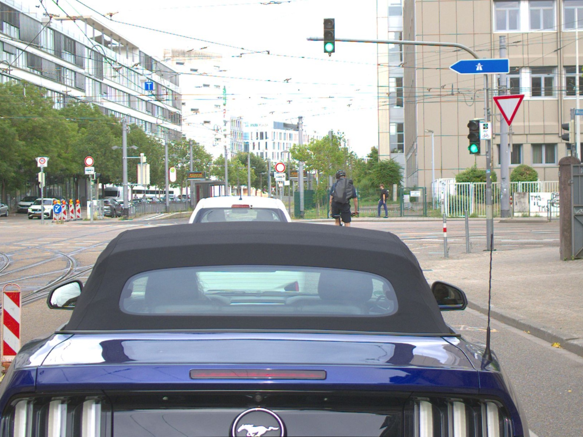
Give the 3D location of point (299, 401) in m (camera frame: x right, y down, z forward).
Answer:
(0.02, 0.52, 3.58)

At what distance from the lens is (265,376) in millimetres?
3788

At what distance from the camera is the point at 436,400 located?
3.66 m

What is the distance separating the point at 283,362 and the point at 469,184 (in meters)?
71.3

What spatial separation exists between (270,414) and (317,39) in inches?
1043

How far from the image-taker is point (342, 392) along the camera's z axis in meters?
3.61

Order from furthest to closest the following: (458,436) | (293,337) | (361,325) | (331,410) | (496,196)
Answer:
(496,196)
(361,325)
(293,337)
(458,436)
(331,410)

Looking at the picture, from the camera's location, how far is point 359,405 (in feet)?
11.7

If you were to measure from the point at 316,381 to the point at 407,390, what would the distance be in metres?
0.28

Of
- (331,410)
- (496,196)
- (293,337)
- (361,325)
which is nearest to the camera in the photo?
(331,410)

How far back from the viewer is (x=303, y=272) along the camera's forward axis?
457cm

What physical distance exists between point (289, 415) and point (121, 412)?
49cm

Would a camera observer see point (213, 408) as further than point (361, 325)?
No

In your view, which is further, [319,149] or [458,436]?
[319,149]

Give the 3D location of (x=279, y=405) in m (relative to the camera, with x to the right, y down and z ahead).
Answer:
(-0.03, 0.53, 3.59)

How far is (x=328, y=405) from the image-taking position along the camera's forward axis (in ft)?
11.8

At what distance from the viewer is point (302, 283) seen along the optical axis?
458 centimetres

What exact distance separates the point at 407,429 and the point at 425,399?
11cm

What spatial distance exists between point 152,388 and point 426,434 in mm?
808

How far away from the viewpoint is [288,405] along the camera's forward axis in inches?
140

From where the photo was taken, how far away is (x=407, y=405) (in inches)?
142

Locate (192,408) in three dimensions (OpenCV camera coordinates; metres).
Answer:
(-0.29, 0.55, 3.63)

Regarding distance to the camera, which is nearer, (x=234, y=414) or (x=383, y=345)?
(x=234, y=414)
